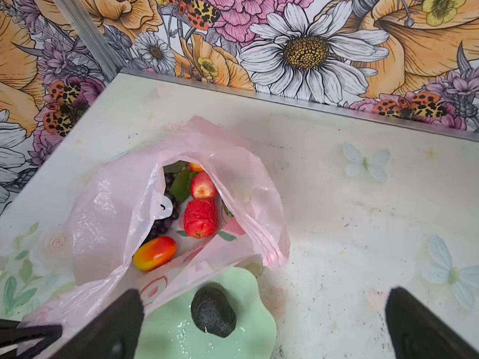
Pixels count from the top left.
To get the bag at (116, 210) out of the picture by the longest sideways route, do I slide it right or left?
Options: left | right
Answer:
right
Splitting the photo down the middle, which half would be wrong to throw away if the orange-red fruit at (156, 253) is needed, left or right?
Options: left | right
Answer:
left
